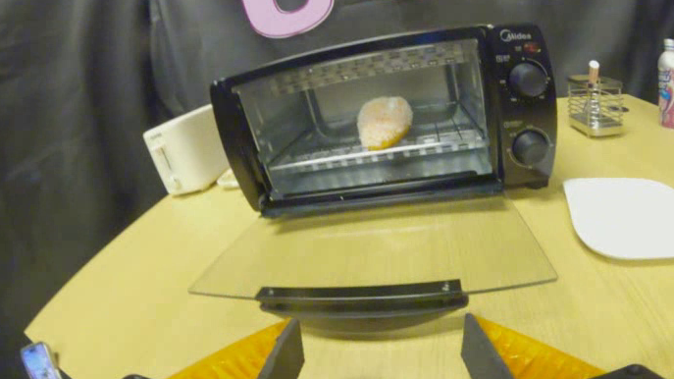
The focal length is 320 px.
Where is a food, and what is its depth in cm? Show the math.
Position in the image: (387, 110)
Edge pixels: (357, 123), (411, 123)
Size in pixels = 411 - 357 = 54 px
Actual size ≈ 5.7 cm
Depth = focal length * actual size / size in pixels = 320 * 5.7 / 54 = 33.8 cm
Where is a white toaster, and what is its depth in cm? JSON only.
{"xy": [185, 147], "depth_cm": 50.6}
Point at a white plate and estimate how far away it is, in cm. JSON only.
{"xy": [635, 221], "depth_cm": 23.4}
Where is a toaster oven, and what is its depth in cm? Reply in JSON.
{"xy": [451, 88], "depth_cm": 48.1}
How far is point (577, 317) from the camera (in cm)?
17.5
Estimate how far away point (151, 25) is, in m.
0.679
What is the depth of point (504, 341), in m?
0.112
